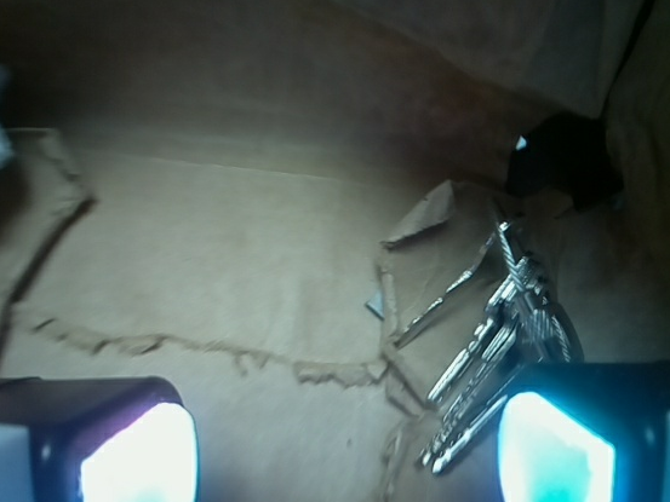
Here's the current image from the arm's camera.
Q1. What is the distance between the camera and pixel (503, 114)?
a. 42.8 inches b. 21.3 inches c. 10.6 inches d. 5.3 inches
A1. d.

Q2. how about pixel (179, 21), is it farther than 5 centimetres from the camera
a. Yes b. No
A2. a.

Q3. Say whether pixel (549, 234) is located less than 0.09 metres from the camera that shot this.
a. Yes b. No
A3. b.

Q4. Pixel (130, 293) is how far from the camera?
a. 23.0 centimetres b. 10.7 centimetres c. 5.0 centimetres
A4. b.

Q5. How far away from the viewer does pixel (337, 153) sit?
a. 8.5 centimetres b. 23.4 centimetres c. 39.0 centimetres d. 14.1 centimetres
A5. d.

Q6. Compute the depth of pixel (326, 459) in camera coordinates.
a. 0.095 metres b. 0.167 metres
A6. a.

